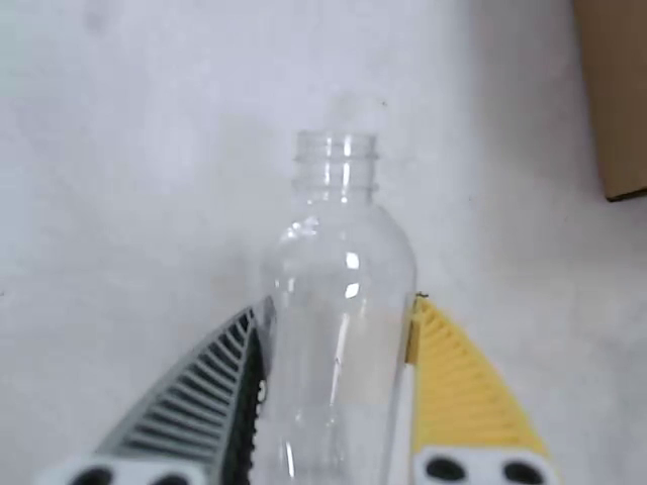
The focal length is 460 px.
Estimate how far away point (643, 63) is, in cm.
11.7
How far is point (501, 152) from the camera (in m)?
0.148
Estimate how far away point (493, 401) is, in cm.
10.4
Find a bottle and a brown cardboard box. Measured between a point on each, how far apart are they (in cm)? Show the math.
Bottle: pixel (308, 442), depth ≈ 13.6 cm
Brown cardboard box: pixel (612, 25), depth ≈ 12.8 cm
Difference across the image ≈ 14.8 cm
Depth difference = 13.6 - 12.8 = 0.8 cm
Straight-line distance = sqrt(difference across the image^2 + depth difference^2) = sqrt(14.8^2 + 0.8^2) = 14.8 cm
